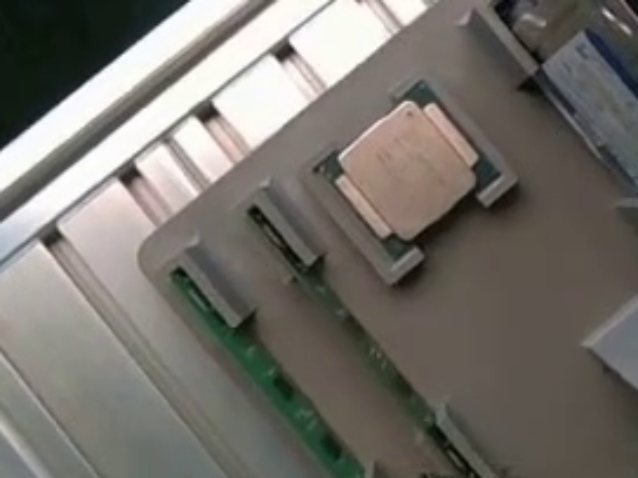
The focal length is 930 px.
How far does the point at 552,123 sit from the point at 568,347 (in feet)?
0.292

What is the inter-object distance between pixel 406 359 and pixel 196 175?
112mm

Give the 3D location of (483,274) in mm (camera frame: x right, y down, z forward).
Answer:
(65, 14, 365)

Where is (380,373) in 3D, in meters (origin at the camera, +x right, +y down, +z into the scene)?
(0.025, 0.052, 0.371)

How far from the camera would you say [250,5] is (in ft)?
1.244

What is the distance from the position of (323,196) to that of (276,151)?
0.029m

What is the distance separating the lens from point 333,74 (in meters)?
0.375

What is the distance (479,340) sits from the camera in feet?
1.202

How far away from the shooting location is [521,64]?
1.064ft

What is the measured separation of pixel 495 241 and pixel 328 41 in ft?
0.346

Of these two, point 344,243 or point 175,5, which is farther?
point 175,5

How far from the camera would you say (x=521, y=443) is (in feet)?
1.203

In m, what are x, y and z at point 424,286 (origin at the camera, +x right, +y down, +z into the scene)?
(0.042, 0.018, 0.367)

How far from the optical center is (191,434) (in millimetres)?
389

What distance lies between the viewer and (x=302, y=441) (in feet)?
1.253

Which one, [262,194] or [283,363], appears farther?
[283,363]

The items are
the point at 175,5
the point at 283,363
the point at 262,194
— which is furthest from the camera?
the point at 175,5

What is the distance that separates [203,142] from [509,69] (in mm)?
127

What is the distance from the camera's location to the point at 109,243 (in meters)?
0.388

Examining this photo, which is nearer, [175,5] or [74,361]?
[74,361]

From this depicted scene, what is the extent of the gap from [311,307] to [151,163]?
0.088 meters

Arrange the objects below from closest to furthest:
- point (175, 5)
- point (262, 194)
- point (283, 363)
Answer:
1. point (262, 194)
2. point (283, 363)
3. point (175, 5)

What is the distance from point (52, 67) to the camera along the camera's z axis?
1.256 m
